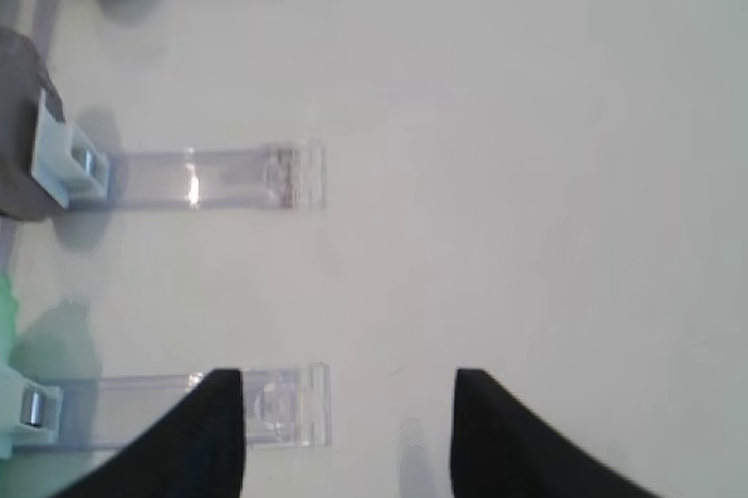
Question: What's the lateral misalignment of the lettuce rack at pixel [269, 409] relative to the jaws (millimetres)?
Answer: It's 37 mm left.

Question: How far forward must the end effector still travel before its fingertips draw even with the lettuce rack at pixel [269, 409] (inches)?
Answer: 5.8 in forward.

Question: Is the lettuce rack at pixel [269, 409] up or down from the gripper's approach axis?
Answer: Move down.

